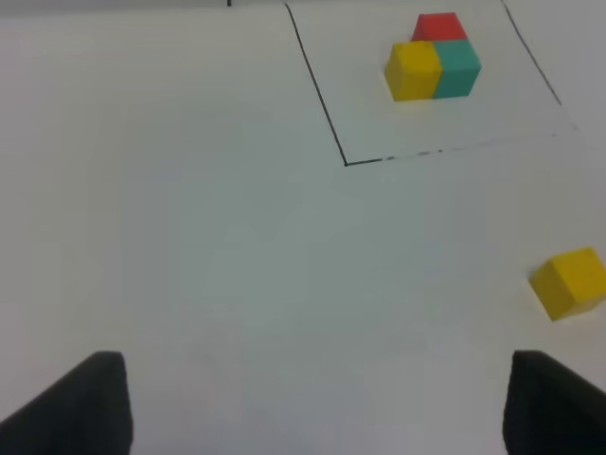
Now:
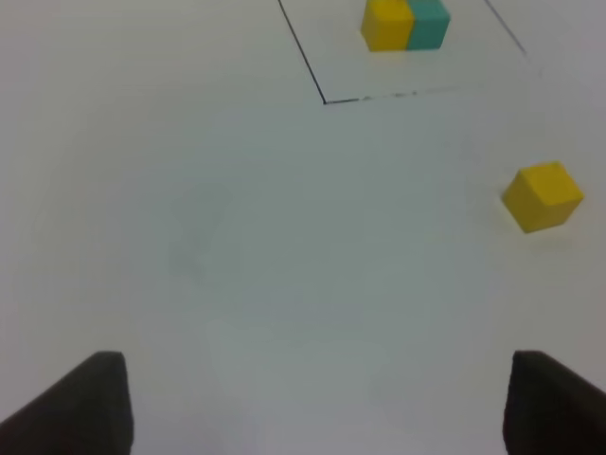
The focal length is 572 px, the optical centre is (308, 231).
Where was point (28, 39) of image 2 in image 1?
[38, 90]
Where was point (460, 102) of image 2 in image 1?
[488, 162]
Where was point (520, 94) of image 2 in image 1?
[552, 152]
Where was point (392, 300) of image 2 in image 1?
[412, 398]
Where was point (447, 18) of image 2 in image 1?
[477, 68]
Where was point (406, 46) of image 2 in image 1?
[433, 96]
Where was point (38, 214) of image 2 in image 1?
[50, 300]
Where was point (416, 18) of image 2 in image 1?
[444, 69]
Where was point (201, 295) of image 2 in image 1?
[215, 393]
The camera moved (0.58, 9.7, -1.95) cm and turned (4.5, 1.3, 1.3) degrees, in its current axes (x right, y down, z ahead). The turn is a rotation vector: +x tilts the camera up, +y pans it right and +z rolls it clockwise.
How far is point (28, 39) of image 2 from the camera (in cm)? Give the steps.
In image 1: (38, 90)
Lens distortion: small
Without the rotation = (38, 90) rotated by (-4.5, -1.3, -1.3) degrees = (24, 142)
Shift in y = 142 − 39 = 103 px
Pixels from centre = 142 − 231 = -89 px
Depth = (focal length × move down − pixels from centre × move ahead) / shift = (572 × 9.7 − (-89) × (-1.95)) / 103 = (5548.4 − 173.55) / 103 = 5374.85 / 103 = 52.2 cm
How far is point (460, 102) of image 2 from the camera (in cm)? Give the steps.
In image 1: (488, 162)
Lens distortion: small
Without the rotation = (488, 162) rotated by (-4.5, -1.3, -1.3) degrees = (472, 204)
Shift in y = 204 − 102 = 102 px
Pixels from centre = 204 − 231 = -27 px
Depth = (focal length × move down − pixels from centre × move ahead) / shift = (572 × 9.7 − (-27) × (-1.95)) / 102 = (5548.4 − 52.65) / 102 = 5495.75 / 102 = 53.9 cm
